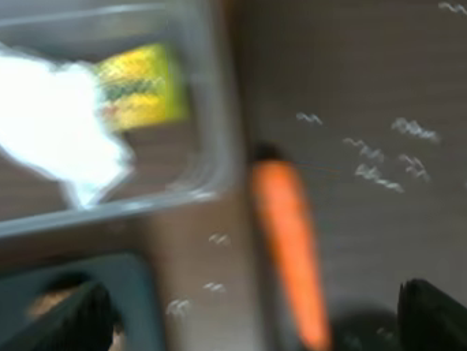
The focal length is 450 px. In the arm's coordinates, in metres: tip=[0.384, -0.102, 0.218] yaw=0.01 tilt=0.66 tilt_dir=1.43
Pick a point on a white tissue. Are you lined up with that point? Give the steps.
White tissue: pixel (26, 99)
Where the gripper would land if lowered vertically: (217, 252)
Gap right in the picture ≈ -0.122 m
Gap up in the picture ≈ 0.093 m
Picture right, in the arm's axes = (cos(yaw), sin(yaw)) = (cos(0.01), sin(0.01)) = (1.000, 0.010)
Picture up, in the arm's axes = (-sin(yaw), cos(yaw)) = (-0.010, 1.000)
Move = gap right × picture right + gap up × picture up = -0.122 × (1.000, 0.010) + 0.093 × (-0.010, 1.000) = (-0.123, 0.092) m
Target = tip + move = (0.384, -0.102) + (-0.123, 0.092) = (0.261, -0.010) m
Length of the move = √((-0.123)² + 0.092²) = 0.154 m
Lined up (within 0.02 m)? 0.154 ≥ 0.02, so no
